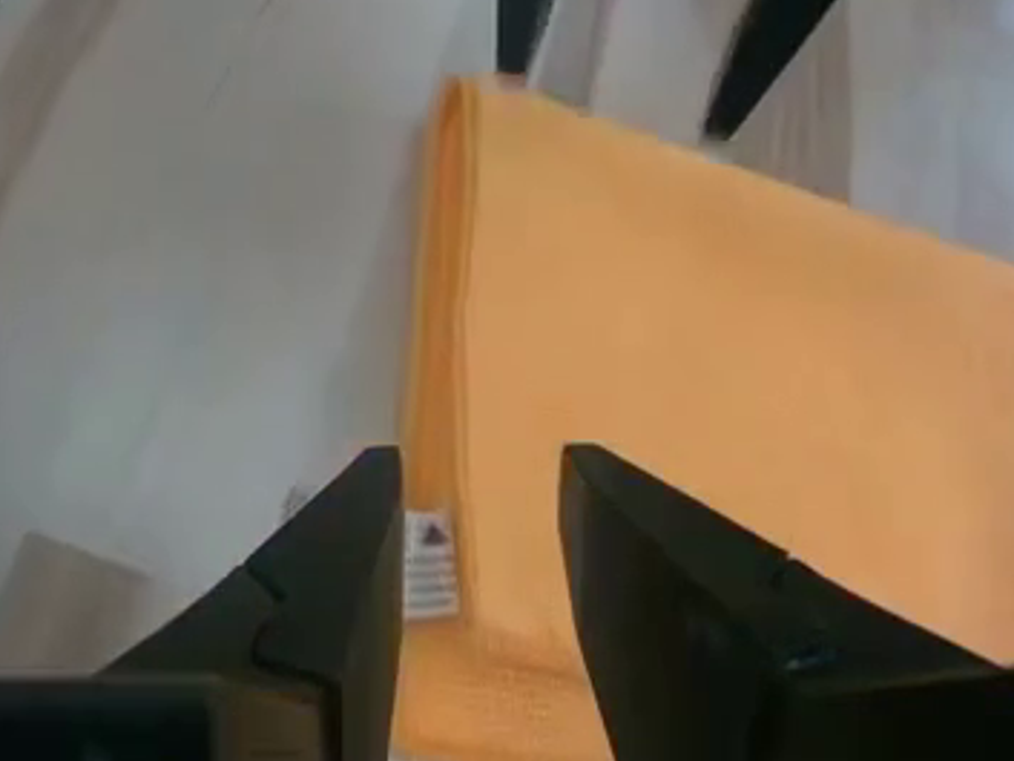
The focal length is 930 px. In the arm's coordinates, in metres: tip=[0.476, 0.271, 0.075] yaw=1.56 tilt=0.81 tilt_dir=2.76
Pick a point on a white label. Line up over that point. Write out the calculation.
White label: pixel (426, 558)
Spot straight below the gripper: (291, 563)
Error right in the image ≈ 0.029 m
Error up in the image ≈ 0.002 m
Image right, in the arm's axes = (cos(yaw), sin(yaw)) = (cos(1.56), sin(1.56)) = (0.011, 1.000)
Image up, in the arm's axes = (-sin(yaw), cos(yaw)) = (-1.000, 0.011)
Move = error right × image right + error up × image up = 0.029 × (0.011, 1.000) + 0.002 × (-1.000, 0.011) = (-0.002, 0.029) m
Target = tip + move = (0.476, 0.271) + (-0.002, 0.029) = (0.474, 0.300) m
Length of the move = √((-0.002)² + 0.029²) = 0.029 m
Lined up already (within 0.02 m)? 0.029 ≥ 0.02, so no
